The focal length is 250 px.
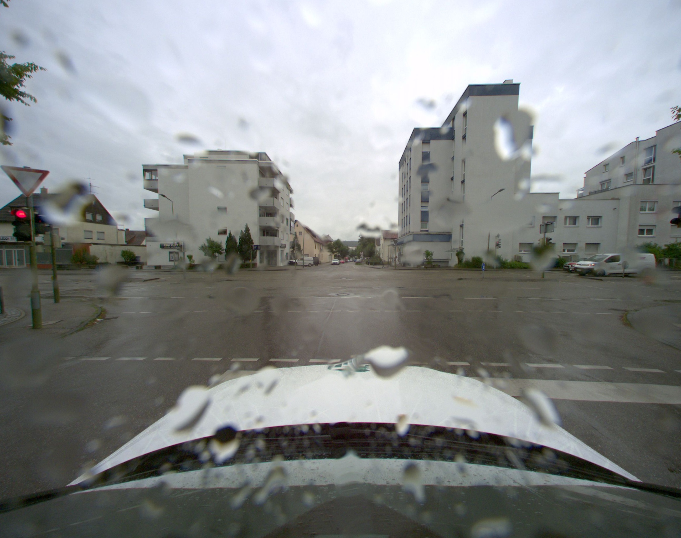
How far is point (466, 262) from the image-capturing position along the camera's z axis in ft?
98.5

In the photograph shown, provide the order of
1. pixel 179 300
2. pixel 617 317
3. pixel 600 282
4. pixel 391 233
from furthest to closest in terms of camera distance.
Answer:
pixel 391 233 > pixel 600 282 > pixel 179 300 > pixel 617 317

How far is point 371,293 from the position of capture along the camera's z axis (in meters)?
13.8

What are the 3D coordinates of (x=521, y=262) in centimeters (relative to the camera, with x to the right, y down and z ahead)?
(2076, -56, 3000)

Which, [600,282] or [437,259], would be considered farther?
[437,259]

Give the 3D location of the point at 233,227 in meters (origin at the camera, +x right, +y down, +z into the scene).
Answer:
(-15.54, -5.43, 35.33)

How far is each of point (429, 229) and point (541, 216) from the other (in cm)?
1315

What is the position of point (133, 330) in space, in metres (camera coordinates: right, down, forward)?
(-5.56, 1.64, 6.69)

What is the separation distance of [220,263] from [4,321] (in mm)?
28792

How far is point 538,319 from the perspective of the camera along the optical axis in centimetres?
758

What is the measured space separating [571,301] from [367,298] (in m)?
8.74

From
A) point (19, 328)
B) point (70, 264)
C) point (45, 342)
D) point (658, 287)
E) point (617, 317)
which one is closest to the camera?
point (45, 342)

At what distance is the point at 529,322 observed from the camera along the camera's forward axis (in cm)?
705

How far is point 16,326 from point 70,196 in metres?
3.83

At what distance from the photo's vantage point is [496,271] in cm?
2613

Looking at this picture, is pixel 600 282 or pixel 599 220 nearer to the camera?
pixel 600 282

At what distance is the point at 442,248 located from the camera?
36.9m

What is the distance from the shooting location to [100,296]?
46.2ft

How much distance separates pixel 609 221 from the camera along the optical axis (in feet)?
102

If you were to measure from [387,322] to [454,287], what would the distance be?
10022 millimetres

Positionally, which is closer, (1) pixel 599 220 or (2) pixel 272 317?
(2) pixel 272 317

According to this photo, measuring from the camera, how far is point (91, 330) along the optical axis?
23.1ft

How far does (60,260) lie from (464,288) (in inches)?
1867
